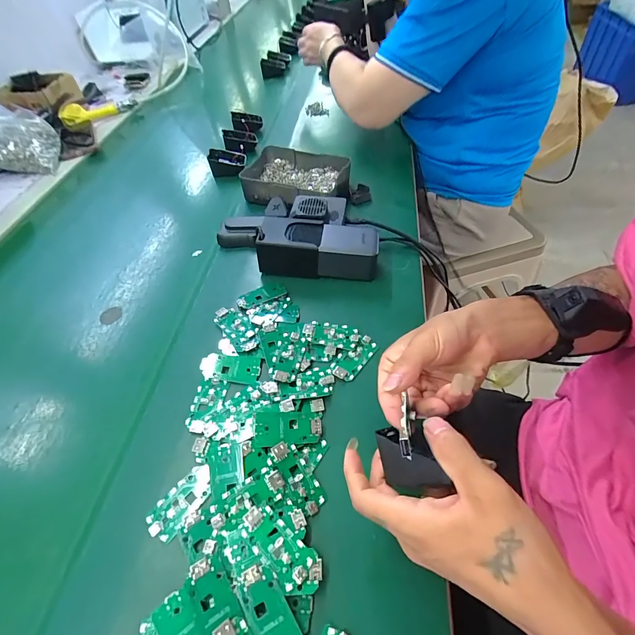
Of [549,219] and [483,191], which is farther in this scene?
[549,219]

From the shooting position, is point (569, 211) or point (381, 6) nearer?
point (381, 6)

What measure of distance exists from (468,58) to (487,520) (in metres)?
0.66

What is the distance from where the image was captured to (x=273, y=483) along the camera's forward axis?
0.30m

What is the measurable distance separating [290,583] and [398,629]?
8.5 centimetres

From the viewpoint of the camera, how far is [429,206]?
739 millimetres

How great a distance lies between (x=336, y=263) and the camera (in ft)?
1.49

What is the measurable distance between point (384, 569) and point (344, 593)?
0.04 m

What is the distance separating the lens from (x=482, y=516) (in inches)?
7.78

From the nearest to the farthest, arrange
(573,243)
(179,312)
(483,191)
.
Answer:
(179,312), (483,191), (573,243)

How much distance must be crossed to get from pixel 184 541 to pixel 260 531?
0.06 meters

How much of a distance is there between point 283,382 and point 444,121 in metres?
0.61

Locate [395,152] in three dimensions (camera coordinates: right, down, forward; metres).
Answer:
(0.157, -0.332, 0.705)

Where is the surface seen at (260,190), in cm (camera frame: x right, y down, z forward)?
(-9.2, -20.6, 56.9)

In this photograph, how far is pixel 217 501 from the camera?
0.973ft

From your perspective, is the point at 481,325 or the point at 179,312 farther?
the point at 179,312

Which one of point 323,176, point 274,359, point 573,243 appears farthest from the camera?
point 573,243

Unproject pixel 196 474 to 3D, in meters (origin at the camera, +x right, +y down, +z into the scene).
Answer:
(-0.112, 0.144, 0.322)

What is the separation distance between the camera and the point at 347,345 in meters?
0.40

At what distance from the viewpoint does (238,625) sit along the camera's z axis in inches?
9.80

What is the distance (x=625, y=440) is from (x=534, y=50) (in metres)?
0.61

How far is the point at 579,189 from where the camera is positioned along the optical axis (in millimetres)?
1692

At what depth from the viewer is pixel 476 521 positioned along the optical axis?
7.82 inches
